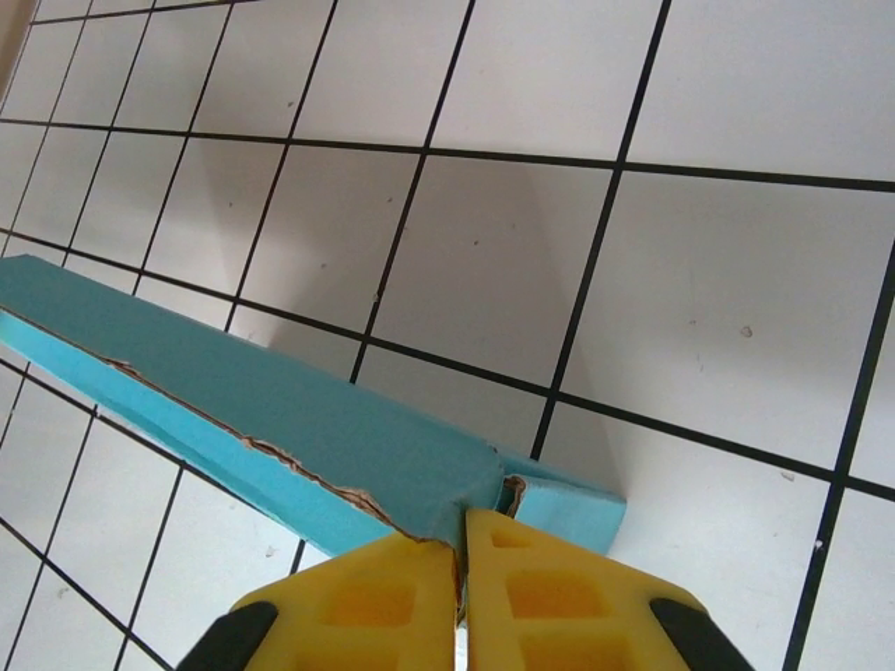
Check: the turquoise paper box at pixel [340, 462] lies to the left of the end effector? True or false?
true
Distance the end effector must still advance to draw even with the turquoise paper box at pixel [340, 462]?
Looks like 9 millimetres.
